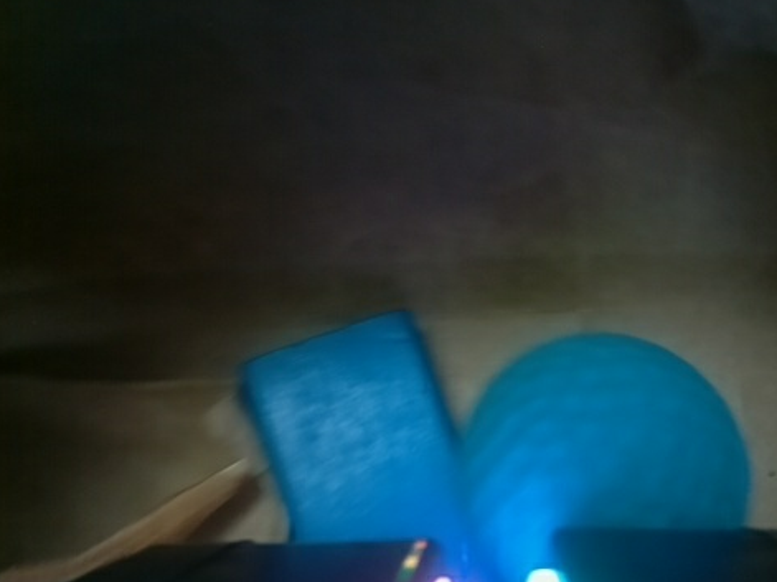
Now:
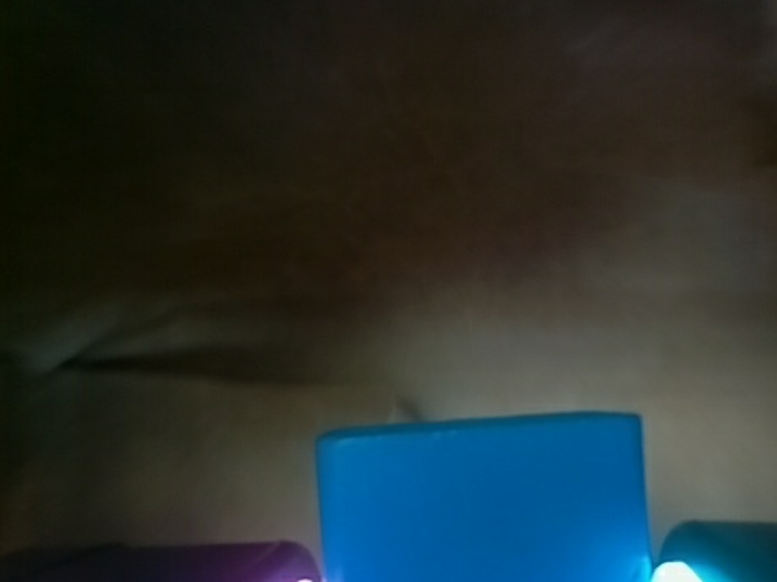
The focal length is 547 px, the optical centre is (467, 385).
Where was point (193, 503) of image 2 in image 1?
[22, 530]
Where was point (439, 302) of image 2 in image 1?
[303, 278]
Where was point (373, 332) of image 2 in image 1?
[226, 317]
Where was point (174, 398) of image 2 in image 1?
[4, 405]
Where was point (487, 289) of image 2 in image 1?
[360, 260]
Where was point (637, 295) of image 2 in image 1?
[542, 263]
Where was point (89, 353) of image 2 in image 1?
out of view
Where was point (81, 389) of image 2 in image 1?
out of view
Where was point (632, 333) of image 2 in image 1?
[539, 309]
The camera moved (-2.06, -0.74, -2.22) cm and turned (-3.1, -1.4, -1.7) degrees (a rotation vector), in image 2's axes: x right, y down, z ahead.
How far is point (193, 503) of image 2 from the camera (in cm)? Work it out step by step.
Same point in image 1: (22, 530)
Lens distortion: too large to triangulate
Depth ≈ 12.3 cm
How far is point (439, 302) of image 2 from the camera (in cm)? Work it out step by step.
Same point in image 1: (303, 278)
Lens distortion: small
Corrected for the turn = (303, 278) rotated by (3.1, 1.4, 1.7) degrees = (319, 243)
Disparity in x = 319 - 439 = -120 px
Pixels from centre = 319 - 467 = -148 px
Depth = (focal length × move right - pixels from centre × move ahead) / disparity = (547 × (-2.06) - (-148) × (-2.22)) / (-120) = (-1126.82 - 328.56) / (-120) = -1455.38 / (-120) = 12.1 cm
